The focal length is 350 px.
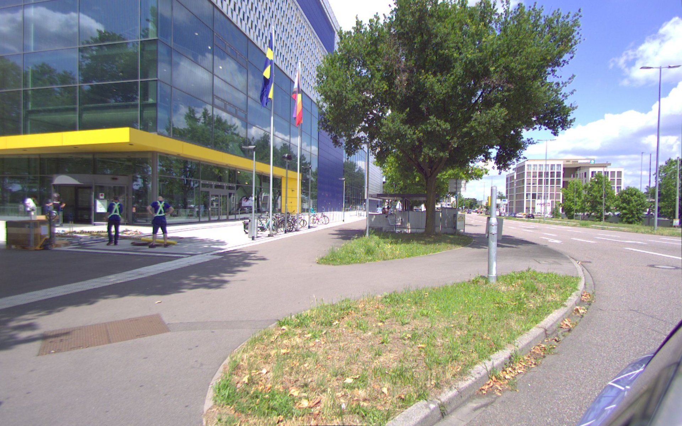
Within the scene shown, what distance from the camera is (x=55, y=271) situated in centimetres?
836

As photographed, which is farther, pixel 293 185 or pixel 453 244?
pixel 293 185

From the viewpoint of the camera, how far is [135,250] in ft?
39.1

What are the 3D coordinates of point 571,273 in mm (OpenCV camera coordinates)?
(5541, 1456, 8318)

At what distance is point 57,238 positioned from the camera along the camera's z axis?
44.6 feet

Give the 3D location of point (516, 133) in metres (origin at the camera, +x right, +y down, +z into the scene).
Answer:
(9.43, -3.82, 18.47)

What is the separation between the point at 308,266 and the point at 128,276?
167 inches

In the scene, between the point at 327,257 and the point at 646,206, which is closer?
the point at 327,257

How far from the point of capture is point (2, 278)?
7.66m

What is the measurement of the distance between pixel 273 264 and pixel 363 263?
2474mm

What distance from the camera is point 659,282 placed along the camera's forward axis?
7.72m

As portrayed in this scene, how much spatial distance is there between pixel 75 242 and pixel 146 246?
3.22 metres

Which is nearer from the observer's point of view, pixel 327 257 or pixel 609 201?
pixel 327 257

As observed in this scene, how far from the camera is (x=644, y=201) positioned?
206ft

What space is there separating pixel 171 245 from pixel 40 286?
643cm

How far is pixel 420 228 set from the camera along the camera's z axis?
22366 mm

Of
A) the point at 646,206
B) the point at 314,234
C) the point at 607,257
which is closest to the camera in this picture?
the point at 607,257

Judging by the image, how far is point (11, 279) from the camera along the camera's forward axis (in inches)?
300

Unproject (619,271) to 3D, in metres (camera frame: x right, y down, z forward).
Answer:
(7.35, 1.56, 9.16)

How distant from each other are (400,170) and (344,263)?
48.2 ft

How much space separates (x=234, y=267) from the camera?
30.1 ft

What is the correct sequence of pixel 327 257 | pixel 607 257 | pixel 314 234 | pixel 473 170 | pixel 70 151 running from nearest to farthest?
pixel 327 257 → pixel 607 257 → pixel 314 234 → pixel 70 151 → pixel 473 170

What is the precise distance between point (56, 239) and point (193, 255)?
7.28 metres
